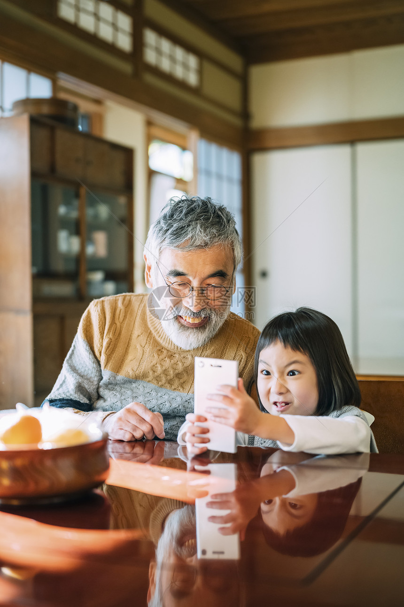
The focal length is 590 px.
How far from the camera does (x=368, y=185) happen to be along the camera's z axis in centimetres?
562

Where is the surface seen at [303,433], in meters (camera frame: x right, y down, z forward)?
(0.17, 0.22, 0.97)

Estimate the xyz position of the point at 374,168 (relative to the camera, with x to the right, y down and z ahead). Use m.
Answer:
(1.64, -1.29, 5.59)

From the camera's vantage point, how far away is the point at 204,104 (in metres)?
5.30

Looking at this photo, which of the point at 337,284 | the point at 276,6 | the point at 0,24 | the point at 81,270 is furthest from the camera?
the point at 337,284

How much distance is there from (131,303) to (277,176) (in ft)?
15.7

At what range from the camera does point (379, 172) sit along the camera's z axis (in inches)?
220

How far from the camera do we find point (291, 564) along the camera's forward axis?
561 millimetres

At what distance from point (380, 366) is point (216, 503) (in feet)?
15.8

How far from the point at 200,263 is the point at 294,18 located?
468 cm

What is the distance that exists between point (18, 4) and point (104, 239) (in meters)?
1.54

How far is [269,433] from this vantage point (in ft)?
3.10

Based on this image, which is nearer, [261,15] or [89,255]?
[89,255]

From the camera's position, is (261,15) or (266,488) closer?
(266,488)

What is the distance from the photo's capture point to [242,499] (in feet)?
2.48

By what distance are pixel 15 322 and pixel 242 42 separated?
12.8 ft

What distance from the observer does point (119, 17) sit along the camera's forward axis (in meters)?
4.12

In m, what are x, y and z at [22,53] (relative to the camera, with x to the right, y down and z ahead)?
(-0.99, -1.39, 3.26)

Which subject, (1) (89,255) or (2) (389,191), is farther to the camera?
(2) (389,191)

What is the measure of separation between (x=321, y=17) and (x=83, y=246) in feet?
9.87

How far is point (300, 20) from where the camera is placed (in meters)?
5.18

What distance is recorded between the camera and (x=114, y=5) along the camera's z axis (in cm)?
404

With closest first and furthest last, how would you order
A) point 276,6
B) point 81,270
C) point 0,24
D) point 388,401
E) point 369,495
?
1. point 369,495
2. point 388,401
3. point 0,24
4. point 81,270
5. point 276,6
